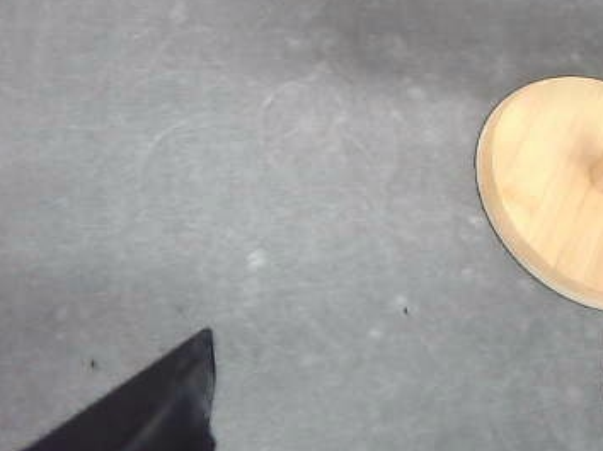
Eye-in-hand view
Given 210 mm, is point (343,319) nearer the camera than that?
no

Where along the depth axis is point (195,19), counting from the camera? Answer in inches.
17.9 in

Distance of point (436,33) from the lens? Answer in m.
0.484 m

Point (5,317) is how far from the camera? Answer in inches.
14.6 in

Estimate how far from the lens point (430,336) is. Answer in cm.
39.7 cm

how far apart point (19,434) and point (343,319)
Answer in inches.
5.8 in

